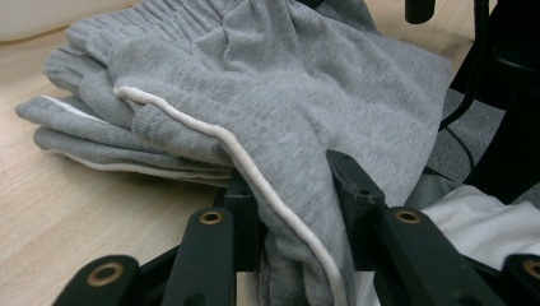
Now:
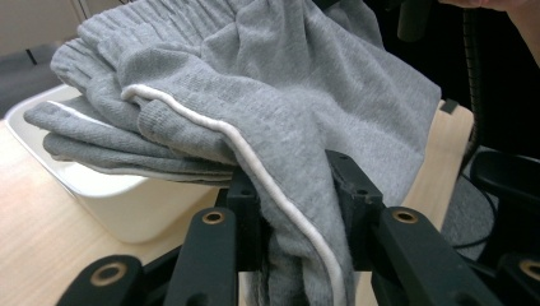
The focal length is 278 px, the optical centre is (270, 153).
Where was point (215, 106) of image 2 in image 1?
moved
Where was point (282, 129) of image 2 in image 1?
moved
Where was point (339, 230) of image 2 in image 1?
moved
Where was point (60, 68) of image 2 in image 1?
moved
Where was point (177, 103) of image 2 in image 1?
moved
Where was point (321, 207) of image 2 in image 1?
moved
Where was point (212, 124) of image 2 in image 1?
moved
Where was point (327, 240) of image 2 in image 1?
moved
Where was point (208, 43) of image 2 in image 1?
moved
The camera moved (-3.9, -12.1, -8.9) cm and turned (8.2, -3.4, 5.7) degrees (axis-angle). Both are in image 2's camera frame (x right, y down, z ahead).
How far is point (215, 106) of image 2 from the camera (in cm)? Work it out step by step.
In image 1: it moved, so can't triangulate
Estimated depth ~ 9.6 cm
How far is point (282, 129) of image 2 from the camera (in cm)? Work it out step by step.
In image 1: it moved, so can't triangulate
Estimated depth ~ 9.3 cm
